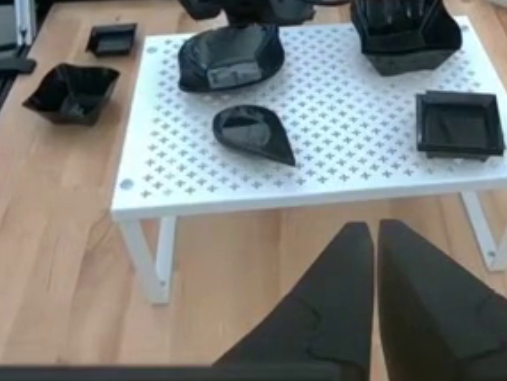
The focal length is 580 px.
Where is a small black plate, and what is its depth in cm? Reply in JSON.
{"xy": [458, 116], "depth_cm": 44.5}
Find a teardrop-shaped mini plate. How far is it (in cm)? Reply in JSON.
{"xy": [248, 127], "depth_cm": 43.1}
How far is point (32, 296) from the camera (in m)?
0.503
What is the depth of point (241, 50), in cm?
48.3
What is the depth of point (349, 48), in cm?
53.4
